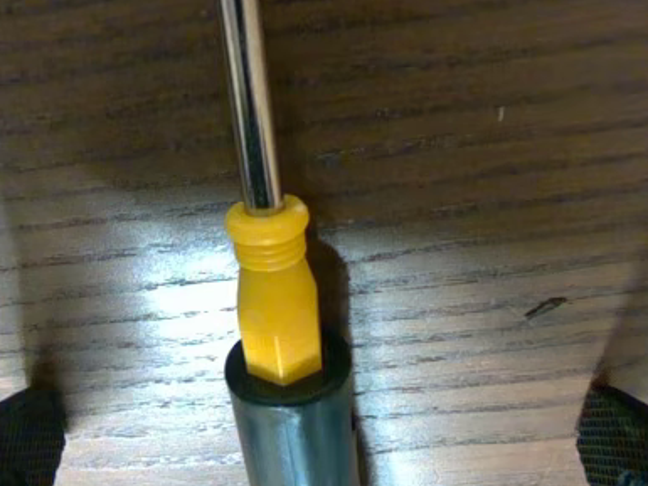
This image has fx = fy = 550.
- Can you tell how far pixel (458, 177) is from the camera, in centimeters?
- 7.4 centimeters.
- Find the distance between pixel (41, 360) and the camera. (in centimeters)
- 9.1 centimeters.
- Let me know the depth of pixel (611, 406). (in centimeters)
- 8.8 centimeters.
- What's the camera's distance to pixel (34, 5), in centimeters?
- 6.3 centimeters.
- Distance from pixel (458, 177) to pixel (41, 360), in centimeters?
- 7.3 centimeters.
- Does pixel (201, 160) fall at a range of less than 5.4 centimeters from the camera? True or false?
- False.
